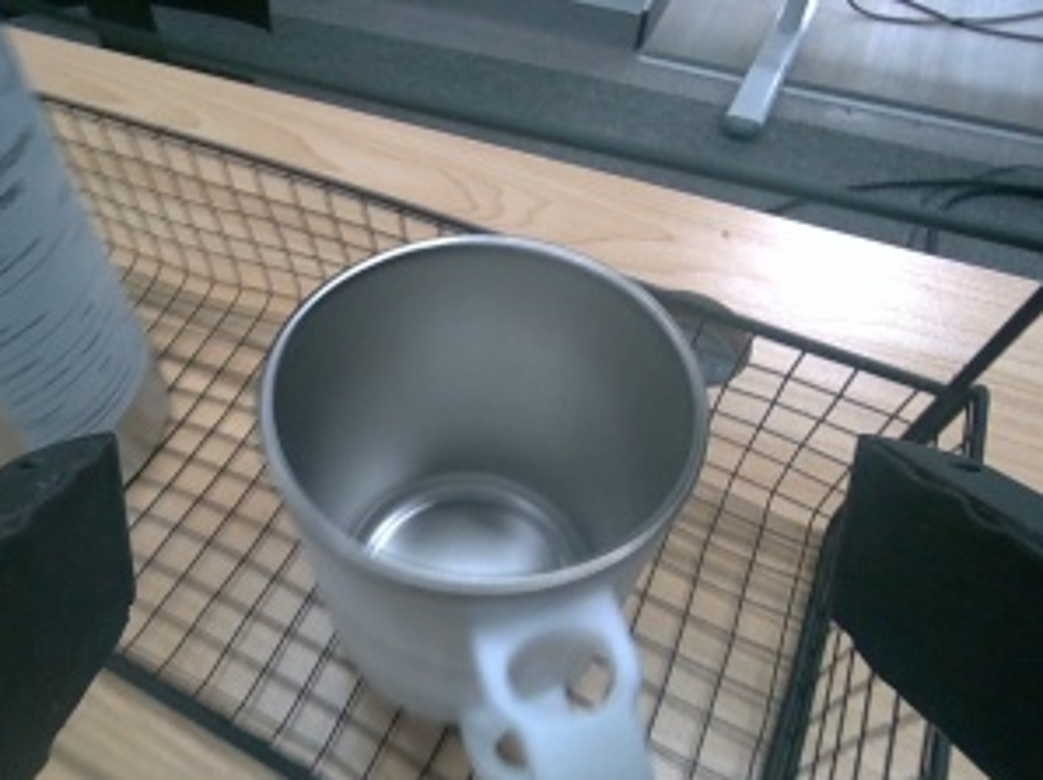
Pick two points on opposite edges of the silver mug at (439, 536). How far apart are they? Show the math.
Actual size ~ 6.2 cm
Edge pixels: (302, 536), (663, 536)
Size in pixels = 663 - 302 = 361 px
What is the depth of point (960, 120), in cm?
141.3
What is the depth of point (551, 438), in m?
0.204
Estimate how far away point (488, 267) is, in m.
0.178
